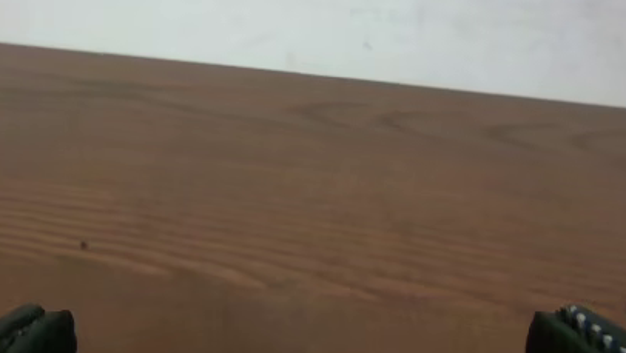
Q1. what is distance of the spot at 577,165 to the camera
[mm] Digits only.
A1. 487

Q2. How far away does the spot at 91,34 sit from the point where this was shot? [mm] Digits only.
A2. 607

Q3. What distance is the spot at 202,87 from the camera at? [mm] Digits only.
A3. 558

Q4. Which is nearer to the camera, would you say: the spot at 232,100 or the spot at 517,231?
A4. spot at 517,231

Q5. At what distance from the camera does the spot at 88,67 appear? [mm] Digits only.
A5. 580

Q6. Give an estimate of the distance between the spot at 577,165 and the spot at 202,87. [mm] Digits only.
A6. 397

Q7. Give me the depth of the spot at 501,141. [mm] Digits only.
A7. 515

